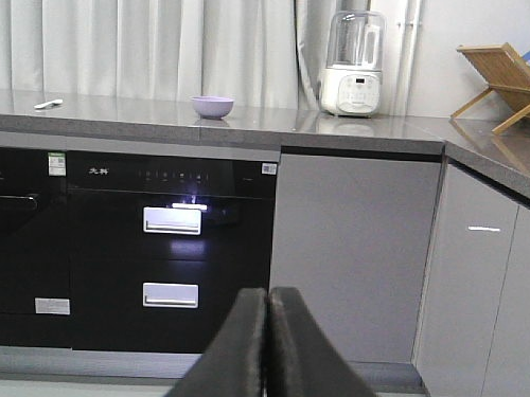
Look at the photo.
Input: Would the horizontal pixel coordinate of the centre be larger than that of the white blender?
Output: no
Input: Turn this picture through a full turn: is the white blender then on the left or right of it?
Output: right
